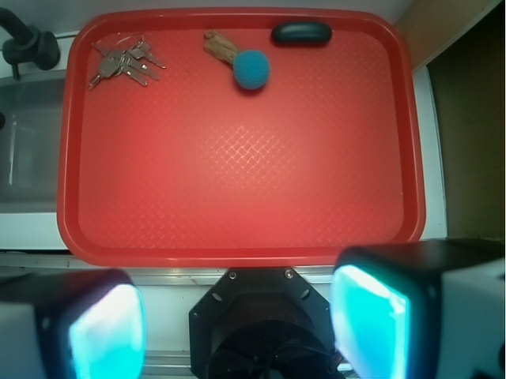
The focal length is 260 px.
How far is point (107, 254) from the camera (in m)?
0.28
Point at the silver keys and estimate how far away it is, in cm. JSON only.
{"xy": [122, 62], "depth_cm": 30.0}
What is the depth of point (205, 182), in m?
0.29
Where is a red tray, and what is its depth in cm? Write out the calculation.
Position in the image: (236, 253)
Opposite edges: (61, 137), (418, 137)
Size in pixels = 418 - 61 = 357 px
True size ≈ 40.3 cm
Depth = focal length * true size / size in pixels = 260 * 40.3 / 357 = 29.4 cm
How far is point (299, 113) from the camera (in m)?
0.30
